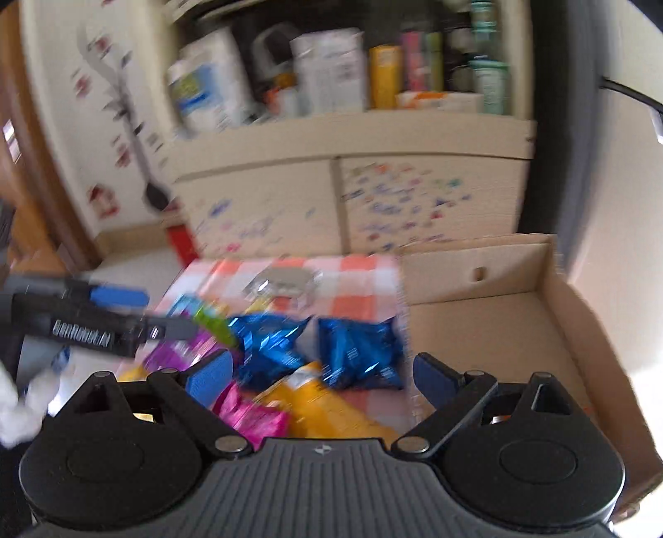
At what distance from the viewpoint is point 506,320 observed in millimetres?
300

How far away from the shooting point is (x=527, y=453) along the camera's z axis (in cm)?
4.6

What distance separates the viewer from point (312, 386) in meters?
0.247

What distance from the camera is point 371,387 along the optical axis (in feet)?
0.894

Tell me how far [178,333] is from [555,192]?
522mm

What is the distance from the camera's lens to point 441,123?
32.6 cm

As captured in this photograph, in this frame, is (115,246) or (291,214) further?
(115,246)

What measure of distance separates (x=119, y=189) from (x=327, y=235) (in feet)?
3.533

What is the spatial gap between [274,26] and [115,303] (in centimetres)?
43.2

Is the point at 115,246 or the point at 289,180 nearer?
the point at 289,180

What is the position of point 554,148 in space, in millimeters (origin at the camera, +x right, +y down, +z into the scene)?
(356, -206, 339)

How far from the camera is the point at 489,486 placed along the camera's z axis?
0.132ft

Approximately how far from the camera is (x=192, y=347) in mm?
298

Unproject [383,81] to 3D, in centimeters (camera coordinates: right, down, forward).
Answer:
(7.9, -25.9, 32.8)

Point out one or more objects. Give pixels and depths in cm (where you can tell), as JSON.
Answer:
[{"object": "fridge", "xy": [622, 166]}, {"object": "open cardboard box", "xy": [497, 319], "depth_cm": 30.5}]

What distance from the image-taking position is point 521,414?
6.0 centimetres

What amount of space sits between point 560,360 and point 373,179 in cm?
32.0
